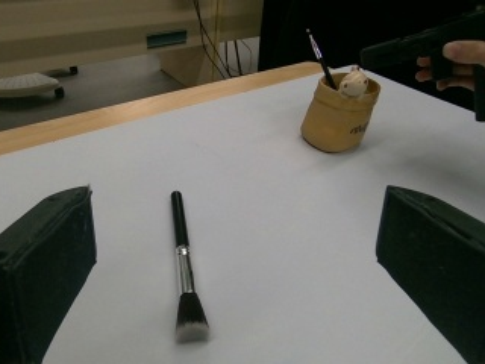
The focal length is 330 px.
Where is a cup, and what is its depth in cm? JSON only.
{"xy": [338, 112], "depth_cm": 38.4}
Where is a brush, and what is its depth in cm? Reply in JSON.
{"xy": [191, 329], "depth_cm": 22.1}
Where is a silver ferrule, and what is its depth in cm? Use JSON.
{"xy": [182, 252], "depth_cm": 27.3}
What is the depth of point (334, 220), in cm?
32.3
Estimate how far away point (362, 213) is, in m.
0.333
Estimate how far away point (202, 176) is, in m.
0.369
